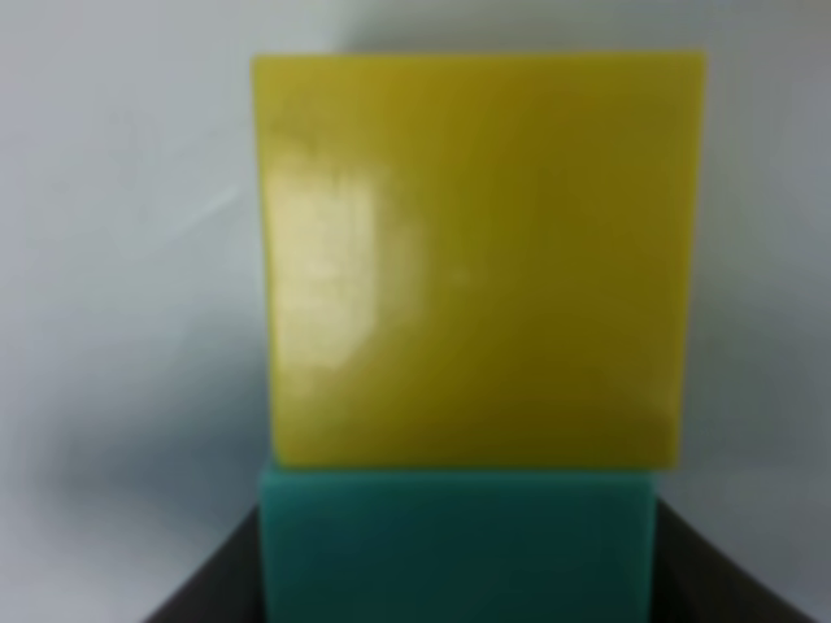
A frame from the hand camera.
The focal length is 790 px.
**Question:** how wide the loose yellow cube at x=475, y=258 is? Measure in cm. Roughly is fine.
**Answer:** 5cm or so.

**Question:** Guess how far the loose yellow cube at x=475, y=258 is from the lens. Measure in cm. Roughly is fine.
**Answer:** The loose yellow cube at x=475, y=258 sits about 9cm away.

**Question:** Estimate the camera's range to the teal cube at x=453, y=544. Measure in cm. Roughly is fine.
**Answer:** About 9cm.

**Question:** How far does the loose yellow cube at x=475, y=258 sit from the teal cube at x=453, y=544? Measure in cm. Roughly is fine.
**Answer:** Estimated: 3cm.

